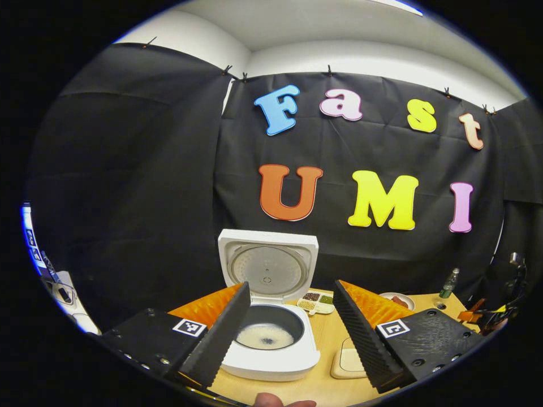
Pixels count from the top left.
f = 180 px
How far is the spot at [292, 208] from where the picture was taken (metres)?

About 0.858 m.

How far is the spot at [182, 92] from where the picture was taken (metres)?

About 0.651 m.

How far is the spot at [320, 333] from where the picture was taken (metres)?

About 0.411 m.

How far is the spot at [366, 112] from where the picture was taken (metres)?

About 0.703 m.

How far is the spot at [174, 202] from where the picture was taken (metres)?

About 0.744 m.

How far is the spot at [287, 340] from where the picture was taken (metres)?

About 0.352 m.

